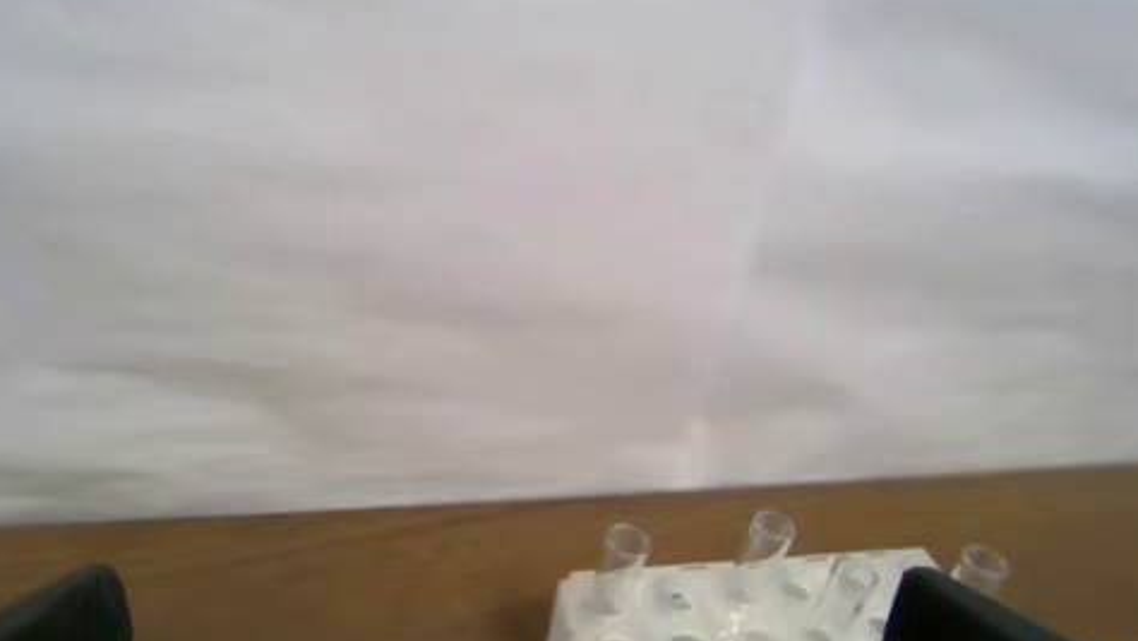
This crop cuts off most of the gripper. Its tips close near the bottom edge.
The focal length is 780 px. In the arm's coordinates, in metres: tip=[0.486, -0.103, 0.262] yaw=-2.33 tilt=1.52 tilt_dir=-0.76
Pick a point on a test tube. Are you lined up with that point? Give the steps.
Test tube: pixel (627, 543)
Going straight down, the gripper lands: below the image
Offset right in the image ≈ 0.087 m
Offset up in the image ≈ 0.283 m
Image right, in the arm's axes = (cos(yaw), sin(yaw)) = (cos(-2.33), sin(-2.33)) = (-0.688, -0.725)
Image up, in the arm's axes = (-sin(yaw), cos(yaw)) = (0.725, -0.688)
Move = offset right × image right + offset up × image up = 0.087 × (-0.688, -0.725) + 0.283 × (0.725, -0.688) = (0.145, -0.258) m
Goal = tip + move = (0.486, -0.103) + (0.145, -0.258) = (0.631, -0.361) m
Distance to move = √(0.145² + (-0.258)²) = 0.296 m
Lined up (within 0.02 m)? 0.296 ≥ 0.02, so no
